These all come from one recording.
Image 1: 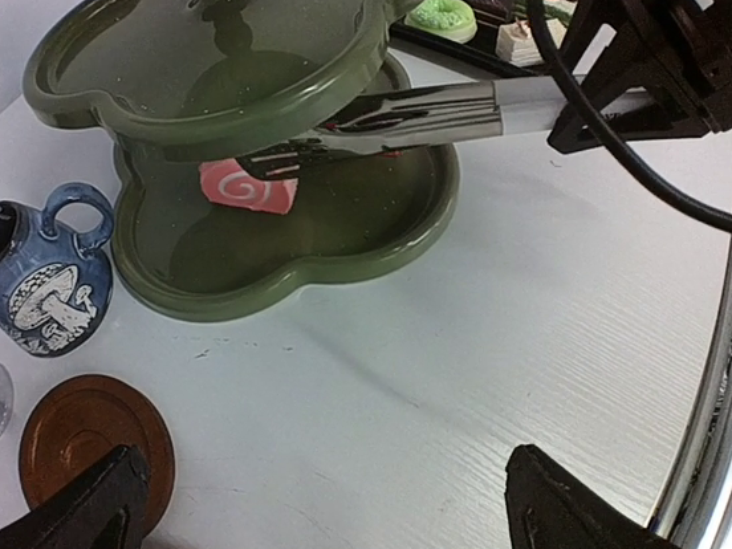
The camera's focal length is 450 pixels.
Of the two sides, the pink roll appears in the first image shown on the left.
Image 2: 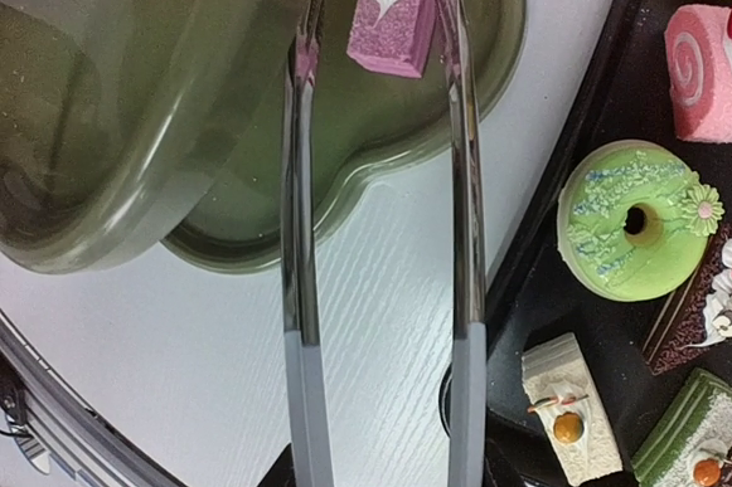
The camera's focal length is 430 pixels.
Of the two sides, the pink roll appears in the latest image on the right.
